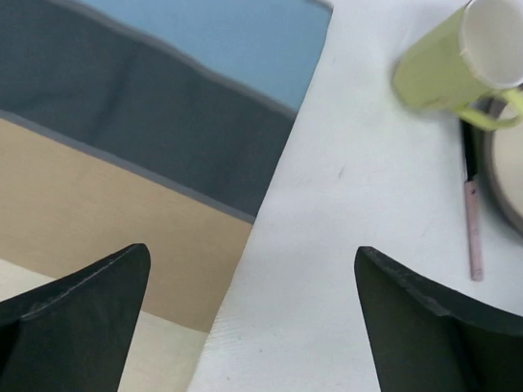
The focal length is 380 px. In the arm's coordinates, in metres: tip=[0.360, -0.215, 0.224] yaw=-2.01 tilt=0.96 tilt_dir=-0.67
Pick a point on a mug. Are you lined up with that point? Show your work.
Mug: pixel (479, 55)
Spot straight below the gripper: (193, 238)
Offset right in the picture ≈ 0.231 m
Offset up in the picture ≈ 0.159 m
Picture right, in the arm's axes = (cos(yaw), sin(yaw)) = (cos(-2.01), sin(-2.01)) = (-0.425, -0.905)
Picture up, in the arm's axes = (-sin(yaw), cos(yaw)) = (0.905, -0.425)
Move = offset right * picture right + offset up * picture up = 0.231 * (-0.425, -0.905) + 0.159 * (0.905, -0.425) = (0.046, -0.277) m
Target = tip + move = (0.360, -0.215) + (0.046, -0.277) = (0.406, -0.492) m
Length of the move = sqrt(0.046^2 + (-0.277)^2) = 0.281 m
Lined up (within 0.02 m)? 0.281 >= 0.02, so no
